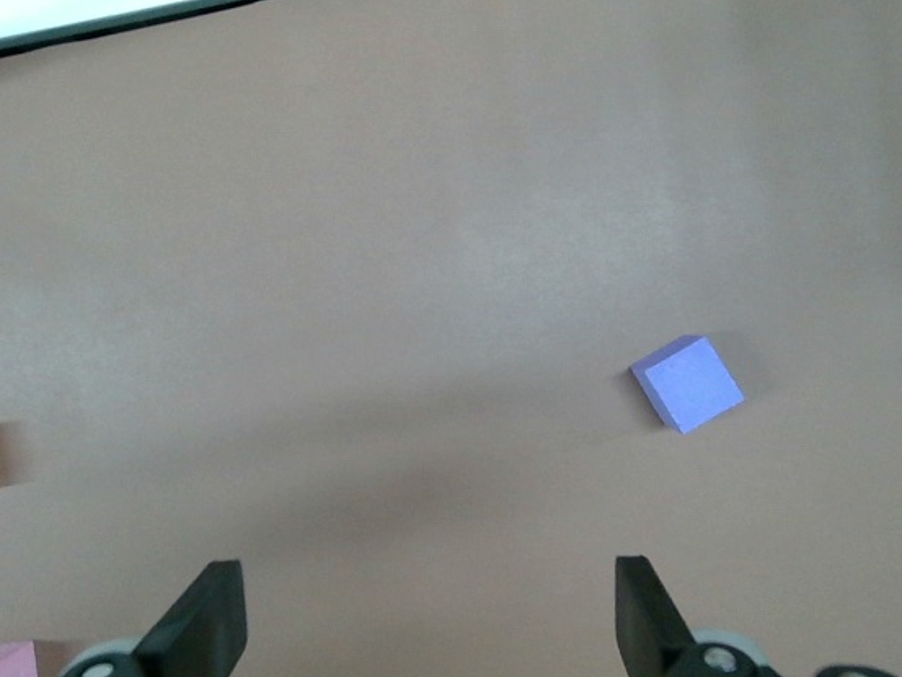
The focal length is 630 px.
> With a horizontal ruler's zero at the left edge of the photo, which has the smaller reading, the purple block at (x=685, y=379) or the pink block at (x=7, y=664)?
the pink block
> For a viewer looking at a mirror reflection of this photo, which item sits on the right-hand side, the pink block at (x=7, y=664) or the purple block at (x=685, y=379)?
the pink block
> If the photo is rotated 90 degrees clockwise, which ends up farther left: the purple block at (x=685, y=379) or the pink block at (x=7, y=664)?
the pink block
